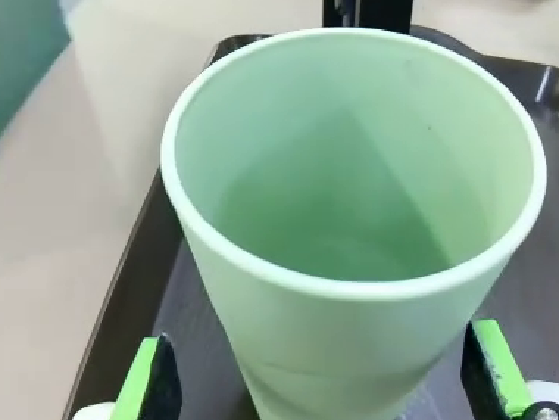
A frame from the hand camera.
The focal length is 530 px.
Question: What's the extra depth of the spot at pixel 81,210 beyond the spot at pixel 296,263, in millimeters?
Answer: About 118 millimeters

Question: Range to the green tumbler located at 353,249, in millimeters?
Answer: About 199 millimeters

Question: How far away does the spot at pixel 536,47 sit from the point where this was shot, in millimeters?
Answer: About 435 millimeters

